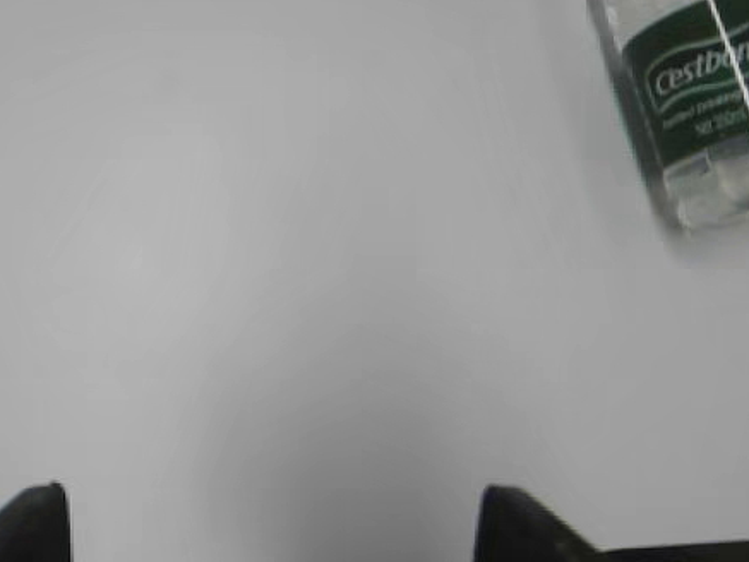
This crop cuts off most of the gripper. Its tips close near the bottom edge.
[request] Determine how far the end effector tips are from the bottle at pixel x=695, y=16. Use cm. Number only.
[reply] 29.3
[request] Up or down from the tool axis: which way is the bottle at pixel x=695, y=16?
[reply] up
